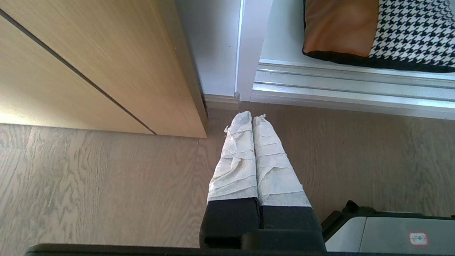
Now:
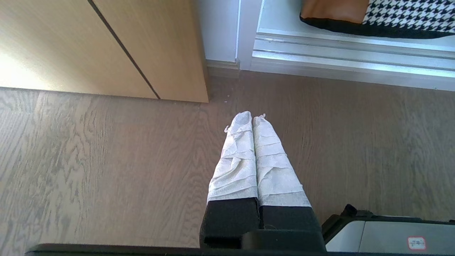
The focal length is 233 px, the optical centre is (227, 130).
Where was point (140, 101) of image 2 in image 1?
[136, 136]
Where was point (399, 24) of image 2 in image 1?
[407, 58]
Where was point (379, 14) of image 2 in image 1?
[386, 48]
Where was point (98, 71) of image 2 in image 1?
[90, 115]
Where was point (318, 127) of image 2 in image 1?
[322, 162]
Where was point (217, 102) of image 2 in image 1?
[216, 136]
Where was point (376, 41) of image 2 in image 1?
[383, 71]
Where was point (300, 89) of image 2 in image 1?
[303, 121]
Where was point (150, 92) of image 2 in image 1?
[145, 128]
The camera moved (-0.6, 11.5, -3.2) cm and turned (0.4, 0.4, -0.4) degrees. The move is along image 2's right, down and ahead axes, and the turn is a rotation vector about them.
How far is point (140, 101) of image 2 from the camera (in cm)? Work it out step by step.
Match in image 1: (136, 136)
Lens distortion: small
Corrected for the turn = (136, 136) rotated by (-0.4, -0.4, 0.4) degrees = (134, 137)
Shift in y = 137 - 101 = 36 px
Pixels from centre = 137 - 130 = 7 px
Depth = (focal length × move down - pixels from centre × move ahead) / shift = (233 × 11.5 - 7 × (-3.2)) / 36 = (2679.5 - (-22.4)) / 36 = 2701.9 / 36 = 75.1 cm
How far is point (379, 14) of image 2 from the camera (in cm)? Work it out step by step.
Match in image 1: (386, 48)
Lens distortion: small
Corrected for the turn = (386, 48) rotated by (-0.4, -0.4, 0.4) degrees = (384, 51)
Shift in y = 51 - 14 = 37 px
Pixels from centre = 51 - 130 = -79 px
Depth = (focal length × move down - pixels from centre × move ahead) / shift = (233 × 11.5 - (-79) × (-3.2)) / 37 = (2679.5 - 252.8) / 37 = 2426.7 / 37 = 65.6 cm
